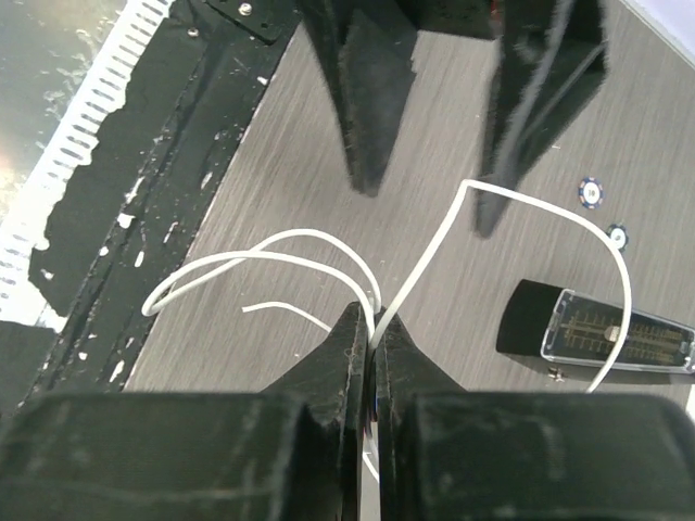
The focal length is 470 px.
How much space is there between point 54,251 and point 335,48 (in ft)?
1.05

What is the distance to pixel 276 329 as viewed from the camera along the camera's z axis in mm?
449

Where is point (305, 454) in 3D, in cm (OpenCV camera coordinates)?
(-0.4, 1.8, 4.5)

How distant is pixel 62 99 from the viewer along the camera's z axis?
15.40 inches

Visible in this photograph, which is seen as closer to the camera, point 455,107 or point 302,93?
point 302,93

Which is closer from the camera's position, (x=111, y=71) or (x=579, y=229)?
(x=111, y=71)

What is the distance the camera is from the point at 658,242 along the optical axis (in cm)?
62.8

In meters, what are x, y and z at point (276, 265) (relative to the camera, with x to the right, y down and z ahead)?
(-0.066, 0.005, 0.449)

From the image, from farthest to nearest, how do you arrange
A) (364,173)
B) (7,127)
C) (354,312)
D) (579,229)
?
(579,229) > (7,127) > (364,173) > (354,312)

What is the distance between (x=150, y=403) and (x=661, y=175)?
0.77 m

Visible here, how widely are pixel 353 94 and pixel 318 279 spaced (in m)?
0.29

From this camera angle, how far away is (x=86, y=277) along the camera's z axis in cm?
39.5

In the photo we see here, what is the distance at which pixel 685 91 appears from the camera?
2.143 feet

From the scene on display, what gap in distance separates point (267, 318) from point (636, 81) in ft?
1.93

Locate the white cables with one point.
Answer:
(422,255)

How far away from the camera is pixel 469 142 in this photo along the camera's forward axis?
0.53m

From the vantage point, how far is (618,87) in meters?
0.61

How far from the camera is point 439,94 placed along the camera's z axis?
51.3 centimetres
